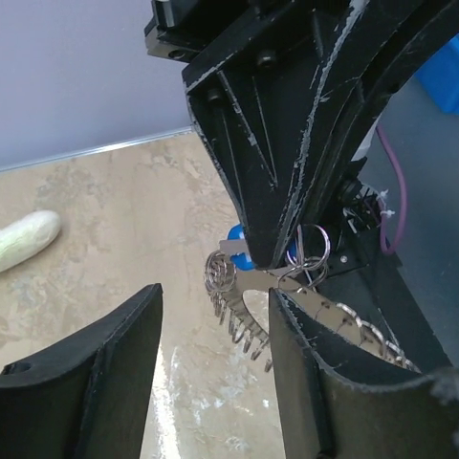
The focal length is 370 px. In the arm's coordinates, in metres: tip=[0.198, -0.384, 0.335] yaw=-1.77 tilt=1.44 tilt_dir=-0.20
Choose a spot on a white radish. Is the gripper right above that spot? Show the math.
White radish: at (6, 248)
Going straight down, the gripper lands at: (238, 416)
Error right in the picture ≈ -0.303 m
Error up in the picture ≈ 0.197 m
Picture right, in the arm's axes = (cos(yaw), sin(yaw)) = (cos(-1.77), sin(-1.77)) = (-0.198, -0.980)
Picture up, in the arm's axes = (-sin(yaw), cos(yaw)) = (0.980, -0.198)
Move = error right × picture right + error up × picture up = -0.303 × (-0.198, -0.980) + 0.197 × (0.980, -0.198) = (0.253, 0.258) m
New position = tip + move = (0.198, -0.384) + (0.253, 0.258) = (0.451, -0.126) m
Length of the move = √(0.253² + 0.258²) = 0.361 m
Lined up (within 0.02 m)? 0.361 ≥ 0.02, so no
